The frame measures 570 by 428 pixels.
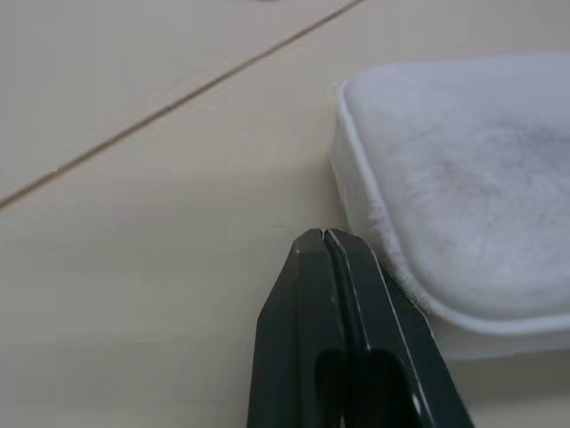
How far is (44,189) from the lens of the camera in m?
0.13

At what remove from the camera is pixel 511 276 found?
0.07 meters

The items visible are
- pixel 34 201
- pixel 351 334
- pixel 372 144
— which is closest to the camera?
pixel 351 334

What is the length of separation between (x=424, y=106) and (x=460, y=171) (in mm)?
26

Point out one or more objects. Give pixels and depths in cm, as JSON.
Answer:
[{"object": "white box", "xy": [463, 178], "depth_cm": 7.8}]

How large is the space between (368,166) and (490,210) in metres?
0.03

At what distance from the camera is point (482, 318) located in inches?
2.54

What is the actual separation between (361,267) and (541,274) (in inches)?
1.35

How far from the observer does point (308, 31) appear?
186 mm

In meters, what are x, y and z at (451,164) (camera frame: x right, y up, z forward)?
(0.039, 0.012, 0.081)

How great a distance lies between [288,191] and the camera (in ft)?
0.38

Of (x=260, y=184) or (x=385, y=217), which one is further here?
(x=260, y=184)

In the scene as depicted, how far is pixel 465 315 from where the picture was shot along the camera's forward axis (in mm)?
65

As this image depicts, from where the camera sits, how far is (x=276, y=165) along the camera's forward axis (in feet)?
0.41

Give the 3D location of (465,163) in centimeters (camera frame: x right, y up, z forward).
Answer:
(4.2, 1.2, 8.1)

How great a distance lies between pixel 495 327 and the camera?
6.5cm

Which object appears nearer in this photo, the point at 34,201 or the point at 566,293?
the point at 566,293

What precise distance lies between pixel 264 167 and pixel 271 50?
0.08 meters
